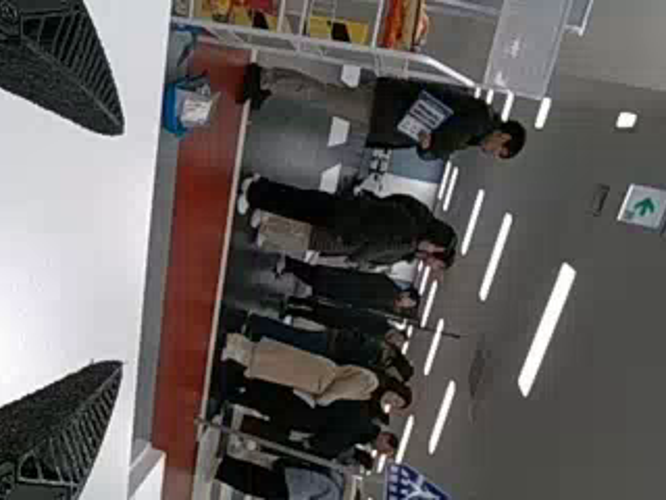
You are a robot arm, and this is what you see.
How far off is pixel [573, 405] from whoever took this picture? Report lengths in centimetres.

Somewhere near 343 centimetres.

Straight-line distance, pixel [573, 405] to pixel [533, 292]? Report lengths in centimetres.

Close to 152 centimetres.

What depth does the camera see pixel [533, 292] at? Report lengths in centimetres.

474 centimetres, roughly.

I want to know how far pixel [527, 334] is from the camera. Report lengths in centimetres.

About 463 centimetres from the camera.

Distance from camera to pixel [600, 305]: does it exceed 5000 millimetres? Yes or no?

No.

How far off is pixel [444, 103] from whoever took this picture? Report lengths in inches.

Close to 114 inches.

